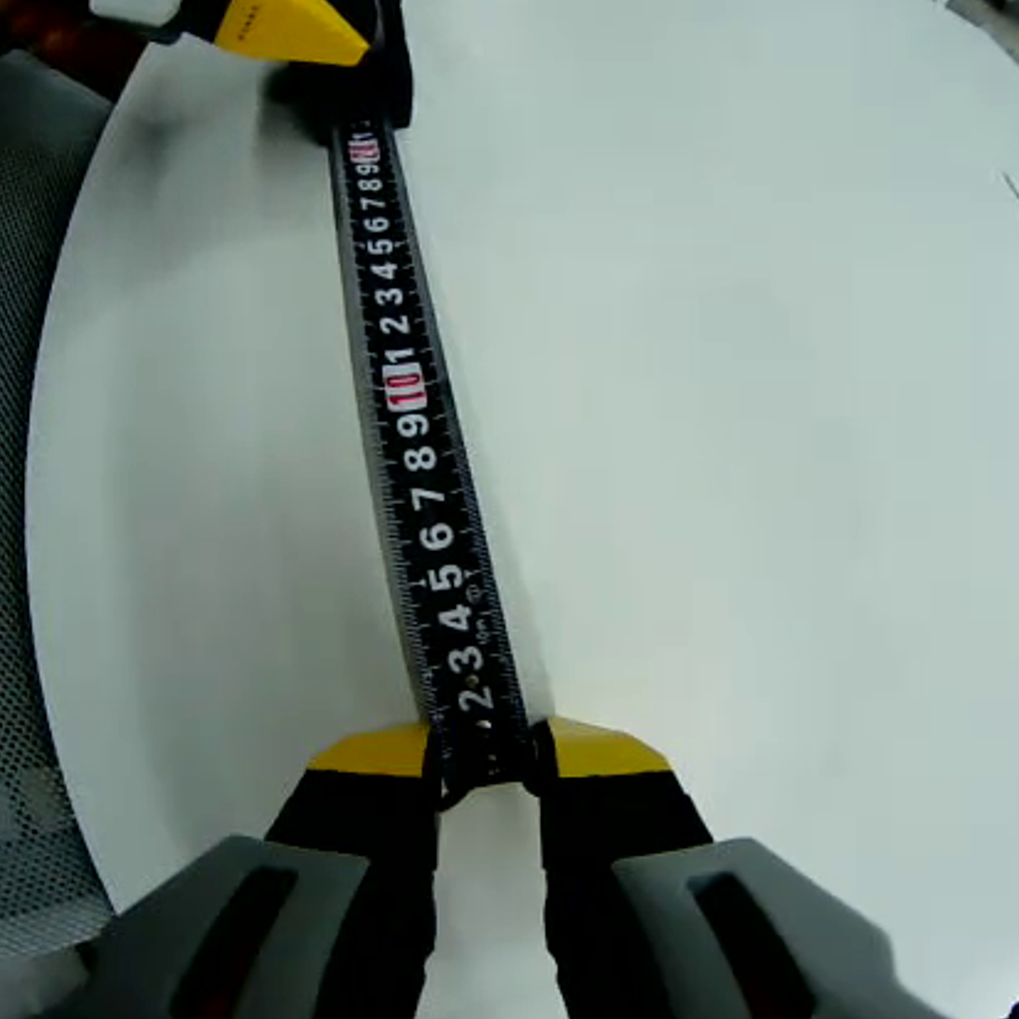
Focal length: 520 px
Looking at the tape measure, how wide is it? (Unit: cm) roughly 2 cm
depth of the tape measure
(Unit: cm) roughly 12 cm
